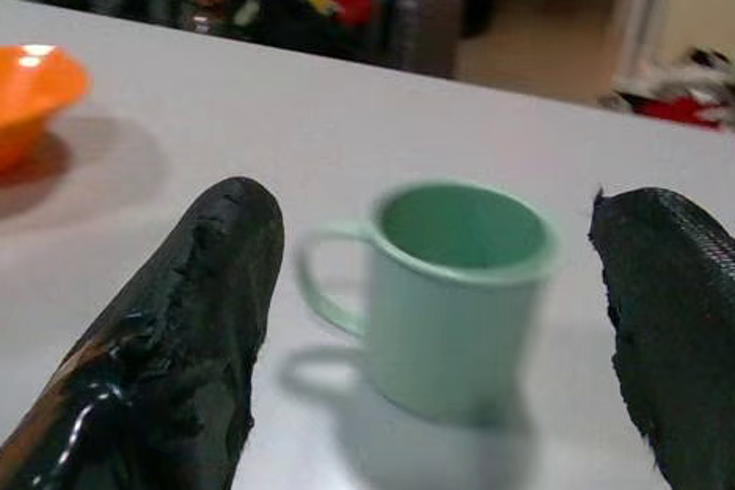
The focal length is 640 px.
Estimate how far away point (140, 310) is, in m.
0.063
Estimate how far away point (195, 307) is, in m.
0.066
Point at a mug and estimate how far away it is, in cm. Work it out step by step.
Pixel: (464, 255)
Edges: (383, 393), (450, 182)
Apparent size = sqrt((450 - 383)^2 + (393 - 182)^2) = 221 px
Actual size: about 9.7 cm
Depth = focal length * actual size / apparent size = 640 * 9.7 / 221 = 28.1 cm
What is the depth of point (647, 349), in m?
0.083
